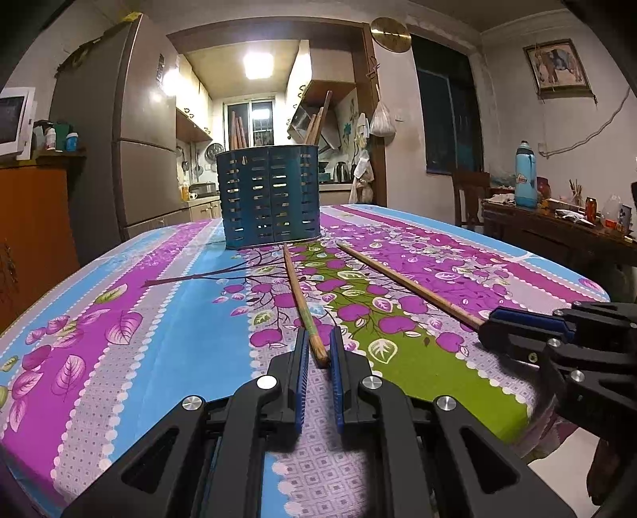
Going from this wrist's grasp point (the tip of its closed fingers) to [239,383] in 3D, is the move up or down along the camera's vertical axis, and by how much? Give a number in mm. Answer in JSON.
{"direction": "down", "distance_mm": 20}

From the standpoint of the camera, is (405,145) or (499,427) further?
(405,145)

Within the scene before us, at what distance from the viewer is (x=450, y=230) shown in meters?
0.404

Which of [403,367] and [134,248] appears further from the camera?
[134,248]

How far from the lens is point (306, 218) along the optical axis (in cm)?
34.9

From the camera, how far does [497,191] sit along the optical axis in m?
1.568

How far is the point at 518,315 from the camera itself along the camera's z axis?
0.327 feet

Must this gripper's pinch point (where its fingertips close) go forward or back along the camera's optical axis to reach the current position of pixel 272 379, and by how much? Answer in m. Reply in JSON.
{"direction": "back", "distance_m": 0.050}

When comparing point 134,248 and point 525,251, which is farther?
point 134,248

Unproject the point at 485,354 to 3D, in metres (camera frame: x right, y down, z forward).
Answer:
(0.095, 0.046, 0.108)

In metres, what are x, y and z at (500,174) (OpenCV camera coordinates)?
(1.597, -0.845, 1.580)

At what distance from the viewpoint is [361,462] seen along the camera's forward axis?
66 millimetres

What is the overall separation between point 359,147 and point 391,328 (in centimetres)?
174.4

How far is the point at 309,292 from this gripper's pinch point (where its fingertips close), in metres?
0.070

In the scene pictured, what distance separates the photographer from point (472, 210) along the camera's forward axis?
1.697m

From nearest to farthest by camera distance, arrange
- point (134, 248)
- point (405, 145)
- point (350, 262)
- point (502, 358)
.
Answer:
point (502, 358), point (350, 262), point (134, 248), point (405, 145)

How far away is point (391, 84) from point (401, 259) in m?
1.733

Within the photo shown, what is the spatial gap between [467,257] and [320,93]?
213.5 cm

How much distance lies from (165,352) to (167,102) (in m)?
1.423

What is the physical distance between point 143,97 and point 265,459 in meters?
1.274

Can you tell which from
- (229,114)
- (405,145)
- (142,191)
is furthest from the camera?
(229,114)

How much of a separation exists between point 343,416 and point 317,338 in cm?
6.6

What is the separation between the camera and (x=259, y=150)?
11.54 inches

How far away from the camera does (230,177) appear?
0.302 meters

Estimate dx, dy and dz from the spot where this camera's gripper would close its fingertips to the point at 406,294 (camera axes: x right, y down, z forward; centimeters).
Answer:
(7.0, -1.7, 5.3)

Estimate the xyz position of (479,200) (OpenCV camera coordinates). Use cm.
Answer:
(136.5, -60.0, 167.8)

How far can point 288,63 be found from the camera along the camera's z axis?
2.053 meters
